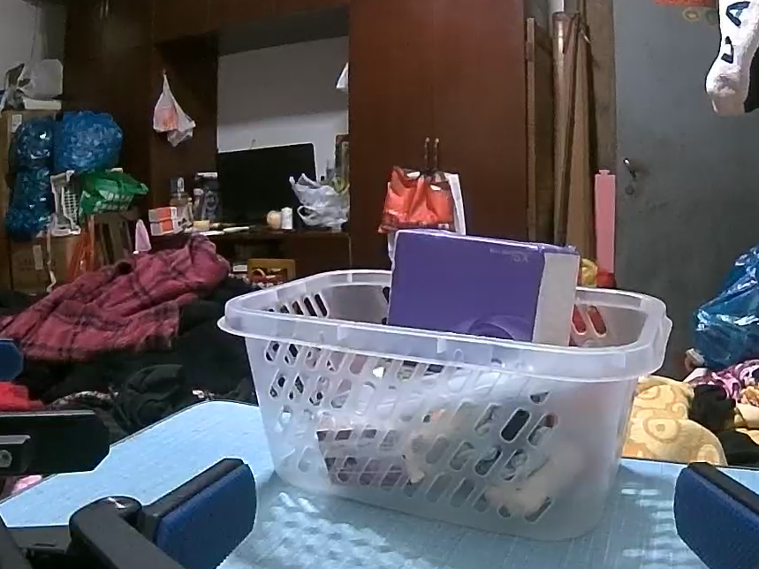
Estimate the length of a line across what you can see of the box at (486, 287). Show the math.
Real span ≈ 12.8 cm
Opposite edges: (391, 275), (574, 298)
Span in pixels = sqrt((574 - 391)^2 + (298 - 275)^2) = 184 px
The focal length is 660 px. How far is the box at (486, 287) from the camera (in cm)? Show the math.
Depth = focal length * real span / span in pixels = 660 * 12.8 / 184 = 45.9 cm
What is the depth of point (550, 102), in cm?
267.9
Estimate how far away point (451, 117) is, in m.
2.561
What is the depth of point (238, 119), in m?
3.330
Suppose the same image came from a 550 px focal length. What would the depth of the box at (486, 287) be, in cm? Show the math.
Depth = focal length * real span / span in pixels = 550 * 12.8 / 184 = 38.3 cm
